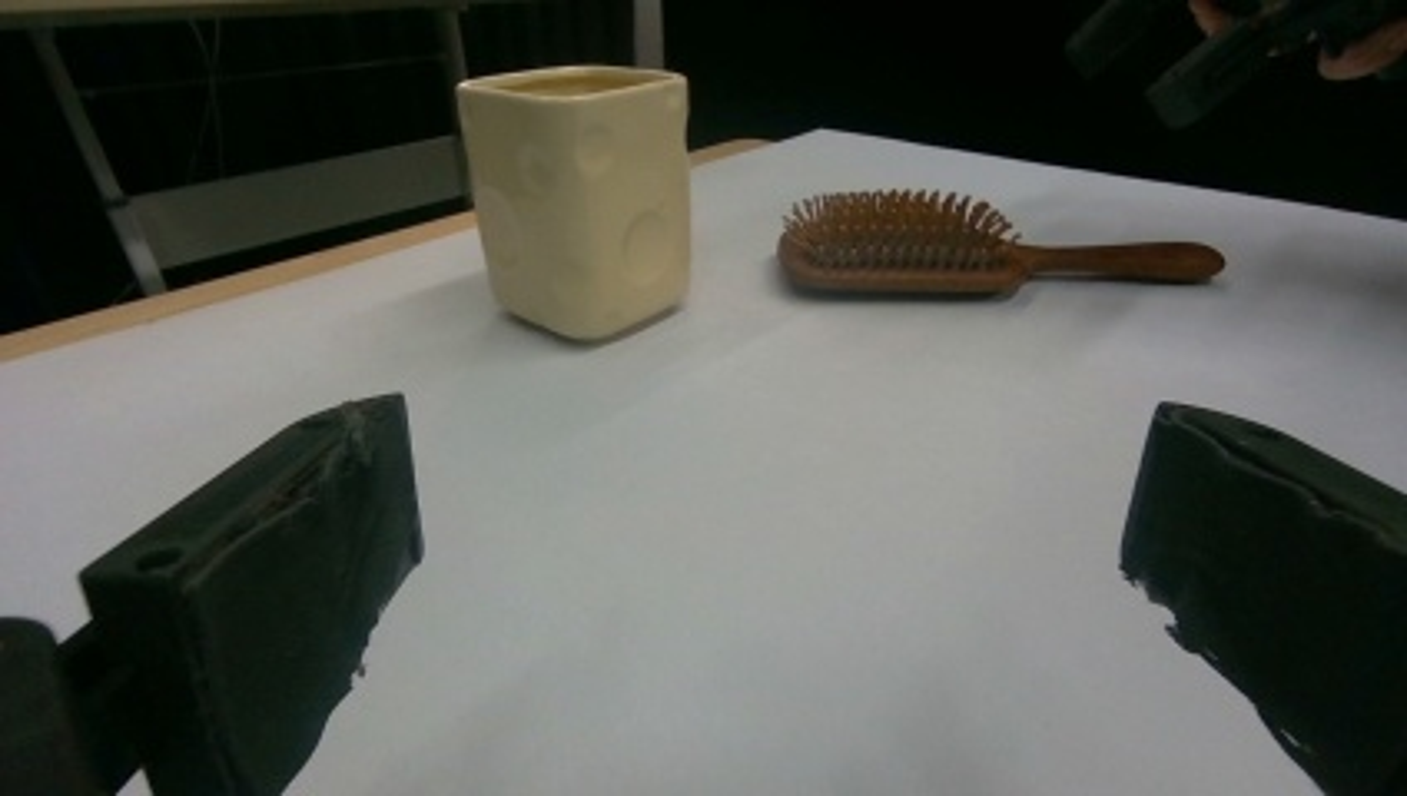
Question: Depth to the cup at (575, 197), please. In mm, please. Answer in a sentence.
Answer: Looking through the camera, the cup at (575, 197) is about 295 mm away.

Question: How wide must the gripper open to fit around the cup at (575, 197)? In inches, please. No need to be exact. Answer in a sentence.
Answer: The cup at (575, 197) is approximately 4 in in width.

